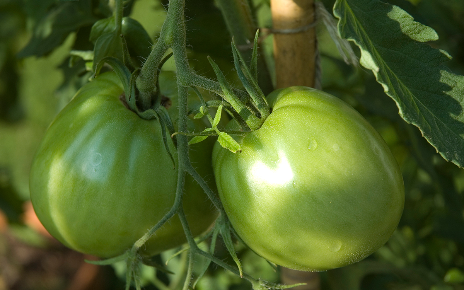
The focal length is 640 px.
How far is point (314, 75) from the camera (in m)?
0.352
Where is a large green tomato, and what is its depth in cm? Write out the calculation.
Position in the image: (311, 183)
Edge pixels: (215, 144), (395, 225)
Size in the image = sqrt((395 - 215)**2 + (225 - 144)**2) = 197 px
Real size ~ 8.1 cm
Distance from the camera = focal length * real size / size in the image = 640 * 8.1 / 197 = 26.3 cm
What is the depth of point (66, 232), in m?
0.303
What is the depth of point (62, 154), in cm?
29.8
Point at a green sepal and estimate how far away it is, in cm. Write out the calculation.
Position in the image: (249, 82)
Edge pixels: (232, 39), (266, 116)
Size in the image = sqrt((266 - 232)**2 + (116 - 39)**2) = 84 px
Real size ~ 3.6 cm
Distance from the camera = focal length * real size / size in the image = 640 * 3.6 / 84 = 27.4 cm
